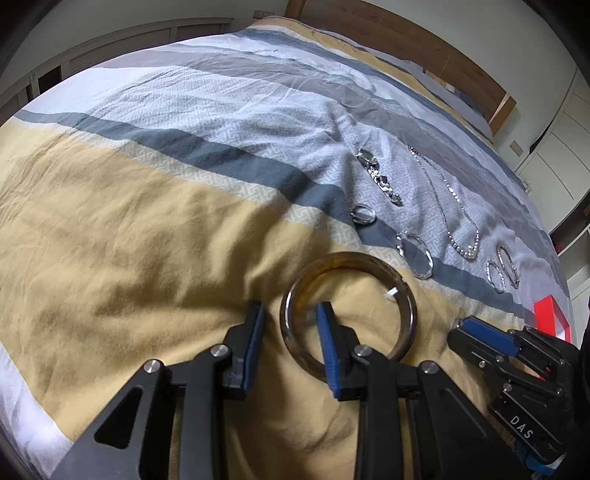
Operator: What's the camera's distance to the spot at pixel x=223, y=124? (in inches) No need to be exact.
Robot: 6 inches
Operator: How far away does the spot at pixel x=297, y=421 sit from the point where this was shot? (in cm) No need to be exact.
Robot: 7 centimeters
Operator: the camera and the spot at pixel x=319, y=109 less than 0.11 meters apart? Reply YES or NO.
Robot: NO
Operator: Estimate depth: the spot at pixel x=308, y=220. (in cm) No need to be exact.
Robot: 13 centimeters
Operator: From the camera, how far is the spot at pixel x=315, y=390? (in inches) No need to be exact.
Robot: 3 inches
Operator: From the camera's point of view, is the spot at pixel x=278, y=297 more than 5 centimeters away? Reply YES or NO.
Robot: YES
